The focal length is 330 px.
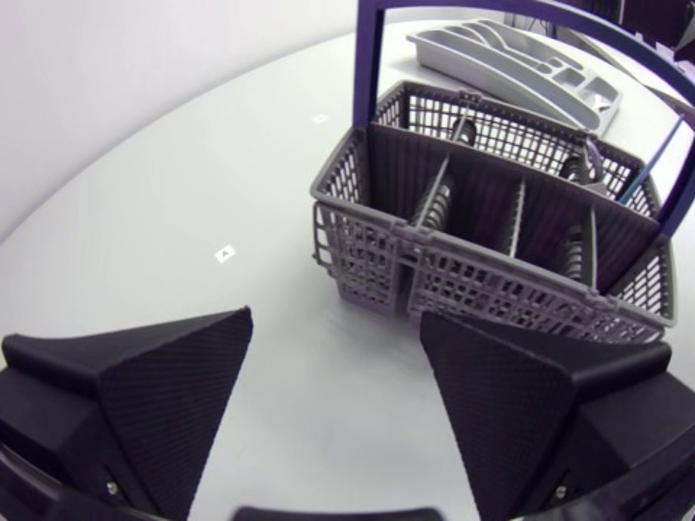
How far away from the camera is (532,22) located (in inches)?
38.20

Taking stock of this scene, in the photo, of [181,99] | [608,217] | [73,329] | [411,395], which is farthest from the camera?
[181,99]

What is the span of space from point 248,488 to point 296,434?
0.06 meters

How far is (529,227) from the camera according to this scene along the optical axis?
7.97 inches

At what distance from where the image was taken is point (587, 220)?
16.7 centimetres

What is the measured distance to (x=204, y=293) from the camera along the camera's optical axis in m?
0.28

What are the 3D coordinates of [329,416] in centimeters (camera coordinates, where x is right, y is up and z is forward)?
(-1.2, -11.1, 21.4)

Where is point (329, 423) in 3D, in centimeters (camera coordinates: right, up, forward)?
(-1.2, -11.5, 21.1)

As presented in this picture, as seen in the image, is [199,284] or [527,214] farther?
[199,284]

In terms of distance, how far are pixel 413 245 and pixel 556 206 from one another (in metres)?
0.11

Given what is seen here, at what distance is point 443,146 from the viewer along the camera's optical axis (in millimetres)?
193

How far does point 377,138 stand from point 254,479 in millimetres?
255

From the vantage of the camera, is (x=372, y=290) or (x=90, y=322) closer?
(x=372, y=290)

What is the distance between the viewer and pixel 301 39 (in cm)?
58.6

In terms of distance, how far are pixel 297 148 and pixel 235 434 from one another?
1.047ft

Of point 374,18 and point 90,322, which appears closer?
point 374,18

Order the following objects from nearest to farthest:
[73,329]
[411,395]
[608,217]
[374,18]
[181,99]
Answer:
[374,18] → [608,217] → [411,395] → [73,329] → [181,99]

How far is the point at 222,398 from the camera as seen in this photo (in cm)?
8.4

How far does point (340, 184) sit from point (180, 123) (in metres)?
0.41

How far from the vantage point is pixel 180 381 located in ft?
0.21

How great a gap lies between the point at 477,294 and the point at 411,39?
0.48 m

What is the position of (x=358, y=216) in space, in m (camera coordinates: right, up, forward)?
(0.006, 0.023, 0.173)

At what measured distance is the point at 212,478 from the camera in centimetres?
18.7
